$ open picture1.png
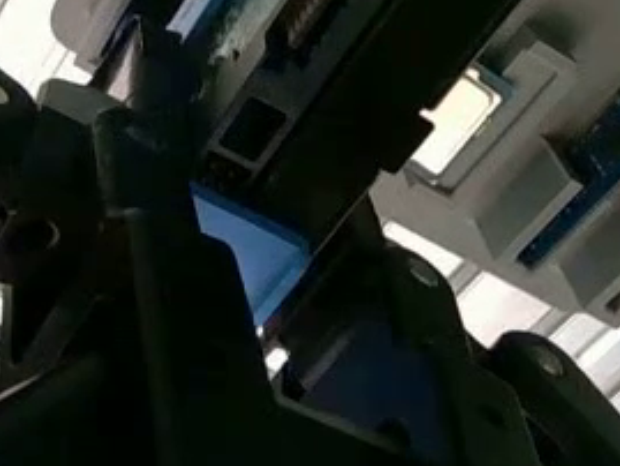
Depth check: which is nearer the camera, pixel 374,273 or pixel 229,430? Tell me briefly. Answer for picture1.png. pixel 229,430
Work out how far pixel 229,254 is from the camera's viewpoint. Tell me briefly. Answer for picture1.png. Around 0.097 m.
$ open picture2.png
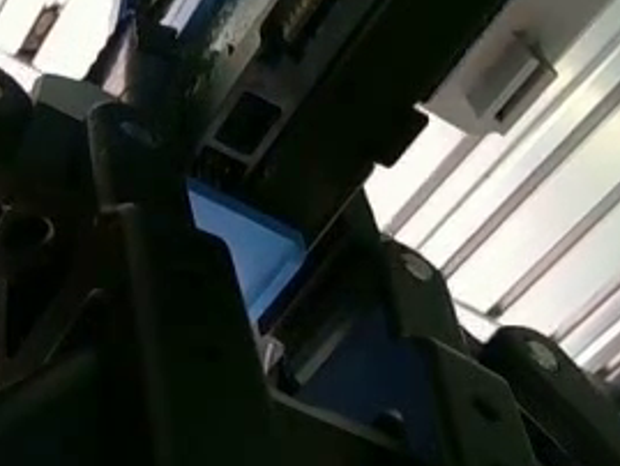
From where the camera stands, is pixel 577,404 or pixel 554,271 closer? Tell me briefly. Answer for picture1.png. Pixel 577,404 is nearer the lens.
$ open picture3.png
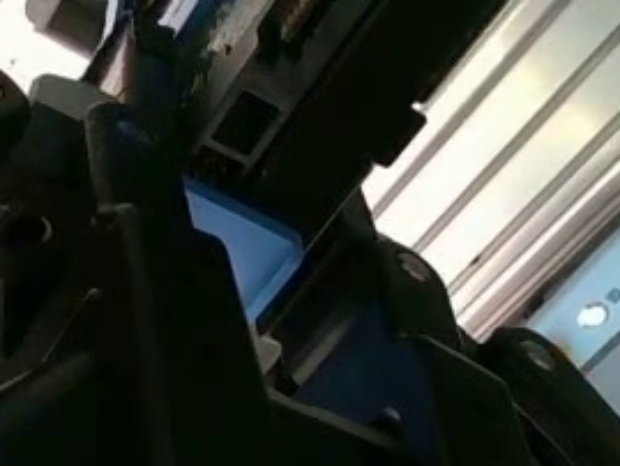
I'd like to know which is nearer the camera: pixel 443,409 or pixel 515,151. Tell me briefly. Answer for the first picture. Pretty sure it's pixel 443,409.
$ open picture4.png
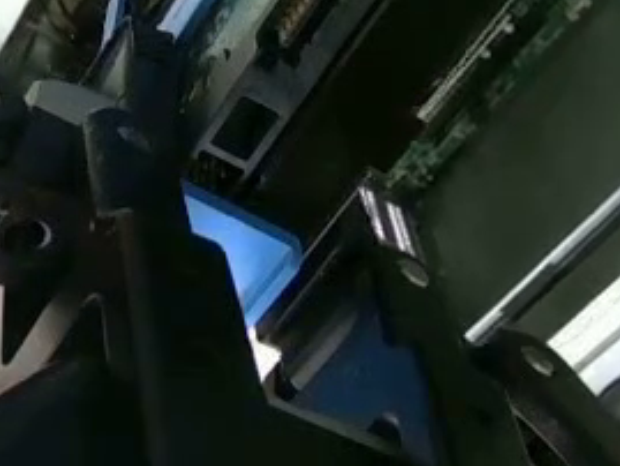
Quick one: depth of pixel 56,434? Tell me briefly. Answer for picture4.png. Maybe 0.074 m.
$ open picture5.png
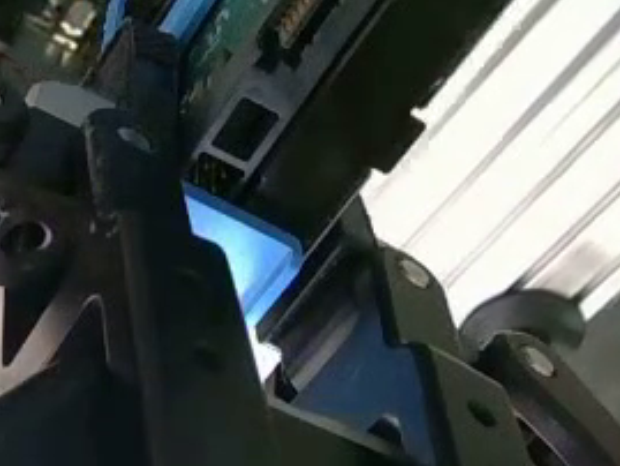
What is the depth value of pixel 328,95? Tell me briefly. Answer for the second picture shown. 0.121 m or so.
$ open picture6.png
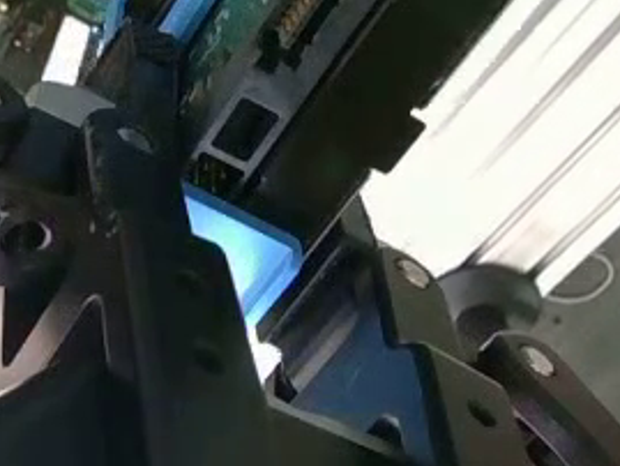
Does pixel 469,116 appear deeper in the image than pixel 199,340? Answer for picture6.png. Yep
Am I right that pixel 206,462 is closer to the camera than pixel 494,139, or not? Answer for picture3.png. Yep
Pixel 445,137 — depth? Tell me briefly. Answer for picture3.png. The camera is 0.557 m from pixel 445,137.
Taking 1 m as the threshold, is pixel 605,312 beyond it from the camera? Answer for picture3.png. Nope
